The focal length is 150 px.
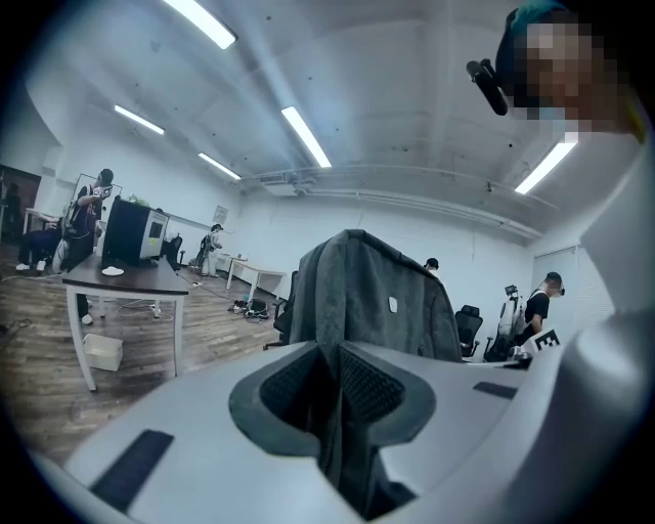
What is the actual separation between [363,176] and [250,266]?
3327mm

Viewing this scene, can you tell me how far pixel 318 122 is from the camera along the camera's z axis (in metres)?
2.29

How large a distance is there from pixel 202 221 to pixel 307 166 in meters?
3.75

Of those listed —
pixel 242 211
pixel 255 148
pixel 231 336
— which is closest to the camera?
pixel 231 336

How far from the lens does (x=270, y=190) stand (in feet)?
13.65

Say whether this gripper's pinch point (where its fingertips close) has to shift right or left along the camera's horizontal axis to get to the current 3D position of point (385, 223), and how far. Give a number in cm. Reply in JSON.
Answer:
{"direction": "right", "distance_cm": 124.5}

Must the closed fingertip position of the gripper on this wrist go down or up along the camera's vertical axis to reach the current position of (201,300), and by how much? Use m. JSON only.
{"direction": "down", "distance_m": 0.625}

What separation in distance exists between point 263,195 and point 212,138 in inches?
94.21

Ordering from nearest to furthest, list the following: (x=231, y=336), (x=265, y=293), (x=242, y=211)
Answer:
(x=231, y=336) → (x=265, y=293) → (x=242, y=211)

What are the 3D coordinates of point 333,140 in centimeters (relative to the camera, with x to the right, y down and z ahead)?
(12.4, -255.7, 269.5)

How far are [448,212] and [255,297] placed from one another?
460.0 cm

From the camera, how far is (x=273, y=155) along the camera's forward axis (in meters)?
3.23

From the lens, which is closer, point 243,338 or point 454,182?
point 243,338

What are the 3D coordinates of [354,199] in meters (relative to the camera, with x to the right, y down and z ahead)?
(0.660, -1.557, 3.506)

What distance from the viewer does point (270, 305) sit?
3330mm

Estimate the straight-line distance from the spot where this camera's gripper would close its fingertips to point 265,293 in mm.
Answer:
4471

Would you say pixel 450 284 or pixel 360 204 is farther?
pixel 360 204

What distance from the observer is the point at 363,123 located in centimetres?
214.6

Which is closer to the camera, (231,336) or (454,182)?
(231,336)

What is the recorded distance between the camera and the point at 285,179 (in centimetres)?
349.6

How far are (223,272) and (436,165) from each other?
6.66 metres

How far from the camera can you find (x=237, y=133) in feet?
8.39

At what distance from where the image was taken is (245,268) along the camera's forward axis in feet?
15.72

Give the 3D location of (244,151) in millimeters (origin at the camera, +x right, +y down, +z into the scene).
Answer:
(-2163, -2922, 3209)

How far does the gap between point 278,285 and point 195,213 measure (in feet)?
11.54

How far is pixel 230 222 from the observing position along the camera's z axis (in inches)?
196.01

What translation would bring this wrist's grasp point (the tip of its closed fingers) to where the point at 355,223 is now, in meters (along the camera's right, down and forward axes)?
(0.641, -0.969, 3.300)
